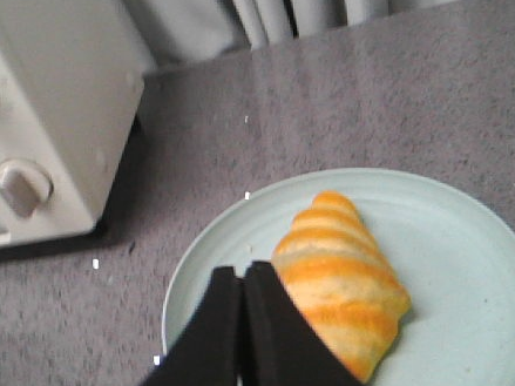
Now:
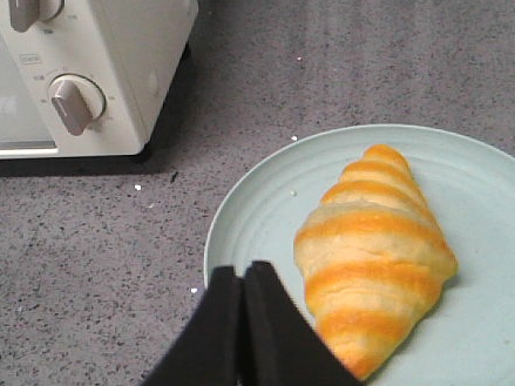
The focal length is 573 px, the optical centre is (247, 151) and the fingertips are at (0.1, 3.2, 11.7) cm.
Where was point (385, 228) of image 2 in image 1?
[333, 271]
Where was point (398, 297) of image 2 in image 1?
[354, 339]
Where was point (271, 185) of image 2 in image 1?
[227, 243]
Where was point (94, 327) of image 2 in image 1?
out of view
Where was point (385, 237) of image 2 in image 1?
[334, 280]
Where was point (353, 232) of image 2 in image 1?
[304, 279]
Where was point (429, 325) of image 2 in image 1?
[391, 363]
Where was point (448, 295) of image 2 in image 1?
[406, 330]
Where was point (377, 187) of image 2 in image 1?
[324, 232]
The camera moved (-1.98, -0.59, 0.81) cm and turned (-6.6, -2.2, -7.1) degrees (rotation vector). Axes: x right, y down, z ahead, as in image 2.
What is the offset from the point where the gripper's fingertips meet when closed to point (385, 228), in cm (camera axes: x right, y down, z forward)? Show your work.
Match in image 1: (333, 271)
Lens distortion: small
Corrected for the turn = (333, 271) rotated by (6.6, 2.2, 7.1) degrees = (343, 215)
Shift in x = 343 − 385 = -42 px
Pixels from centre = 343 − 247 = 96 px
Depth = (focal length × move right − pixels from centre × move ahead) / shift = (573 × (-1.98) − 96 × 0.81) / (-42) = (-1134.54 − 77.76) / (-42) = -1212.3 / (-42) = 28.9 cm
Right of the camera = (x − centre x) × depth / focal length = (385 − 247) × 28.9 / 573 = 7.0 cm
Down from the camera = (y − centre y) × depth / focal length = (228 − 151) × 28.9 / 573 = 3.9 cm
From the fingertips = (right, down, depth) − fingertips = (7.0, 3.9, 28.9) − (0.1, 3.2, 11.7) = (6.9, 0.7, 17.2) cm
Between the fingers? no
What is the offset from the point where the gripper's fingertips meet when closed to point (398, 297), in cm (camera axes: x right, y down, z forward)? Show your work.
Match in image 1: (354, 339)
Lens distortion: small
Corrected for the turn = (354, 339) rotated by (6.6, 2.2, 7.1) degrees = (354, 282)
Shift in x = 354 − 398 = -44 px
Pixels from centre = 354 − 247 = 107 px
Depth = (focal length × move right − pixels from centre × move ahead) / shift = (573 × (-1.98) − 107 × 0.81) / (-44) = (-1134.54 − 86.67) / (-44) = -1221.21 / (-44) = 27.8 cm
Right of the camera = (x − centre x) × depth / focal length = (398 − 247) × 27.8 / 573 = 7.3 cm
Down from the camera = (y − centre y) × depth / focal length = (297 − 151) × 27.8 / 573 = 7.1 cm
From the fingertips = (right, down, depth) − fingertips = (7.3, 7.1, 27.8) − (0.1, 3.2, 11.7) = (7.2, 3.9, 16.1) cm
Between the fingers? no
